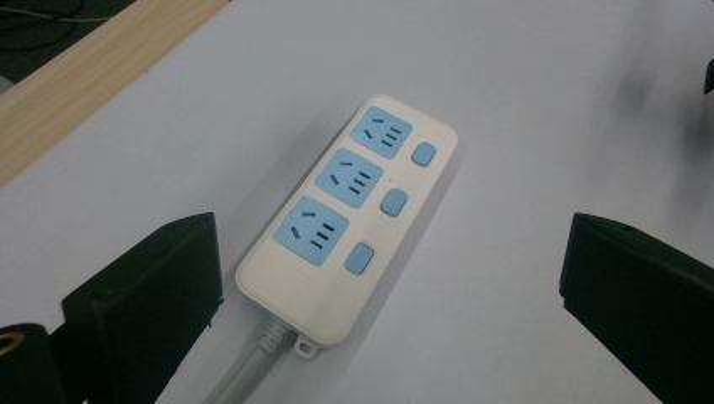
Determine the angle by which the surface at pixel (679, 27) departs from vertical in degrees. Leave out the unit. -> 90
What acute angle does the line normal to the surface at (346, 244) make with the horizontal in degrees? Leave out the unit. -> 89
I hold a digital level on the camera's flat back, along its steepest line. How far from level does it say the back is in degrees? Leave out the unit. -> 26
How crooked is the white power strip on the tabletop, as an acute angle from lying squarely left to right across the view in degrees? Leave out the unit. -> 59
